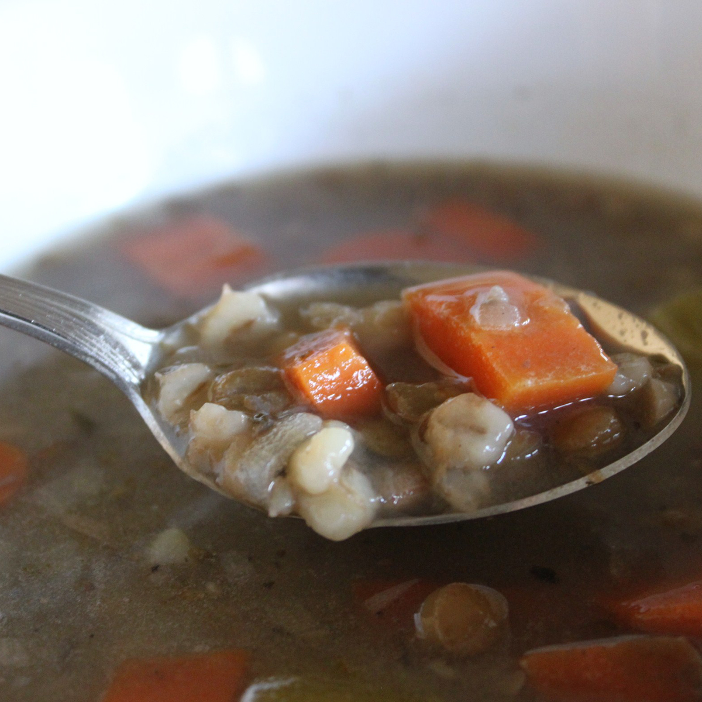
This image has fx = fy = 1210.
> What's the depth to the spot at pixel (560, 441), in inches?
5.0 in
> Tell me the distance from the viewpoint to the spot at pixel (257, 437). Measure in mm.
126 mm
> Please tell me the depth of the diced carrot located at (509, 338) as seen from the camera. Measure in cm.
12.9 cm
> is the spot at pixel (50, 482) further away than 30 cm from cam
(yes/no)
no
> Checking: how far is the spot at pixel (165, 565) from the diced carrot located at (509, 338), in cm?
4.6 cm
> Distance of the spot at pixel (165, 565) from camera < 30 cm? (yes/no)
yes
